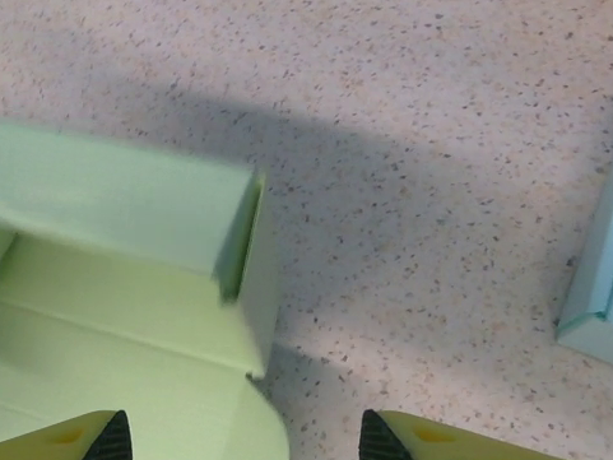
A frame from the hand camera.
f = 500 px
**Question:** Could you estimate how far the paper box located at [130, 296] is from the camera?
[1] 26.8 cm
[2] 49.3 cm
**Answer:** [1]

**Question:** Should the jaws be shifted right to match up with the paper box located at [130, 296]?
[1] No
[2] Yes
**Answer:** [1]

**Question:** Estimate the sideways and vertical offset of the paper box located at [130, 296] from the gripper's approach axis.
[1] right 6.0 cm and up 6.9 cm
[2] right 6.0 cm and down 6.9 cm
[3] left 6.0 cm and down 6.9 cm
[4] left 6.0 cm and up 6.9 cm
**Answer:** [3]

